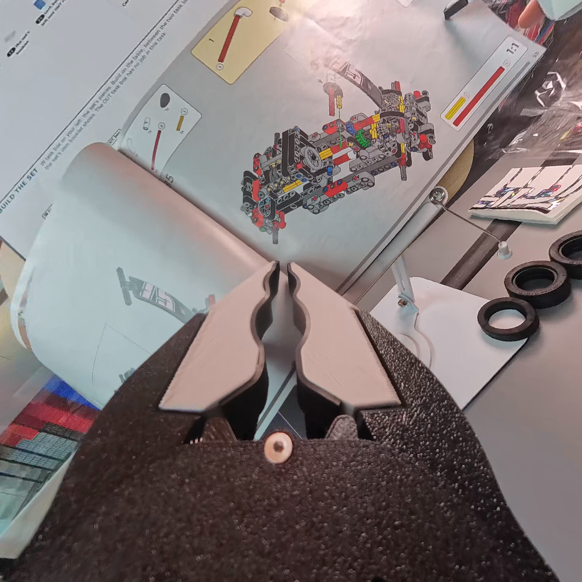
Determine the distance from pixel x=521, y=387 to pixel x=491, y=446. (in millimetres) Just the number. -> 56
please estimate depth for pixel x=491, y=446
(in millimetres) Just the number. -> 197
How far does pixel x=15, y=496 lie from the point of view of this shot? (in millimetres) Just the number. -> 3636
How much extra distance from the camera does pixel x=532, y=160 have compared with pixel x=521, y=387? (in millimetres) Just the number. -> 121
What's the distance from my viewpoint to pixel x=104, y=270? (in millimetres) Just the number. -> 161
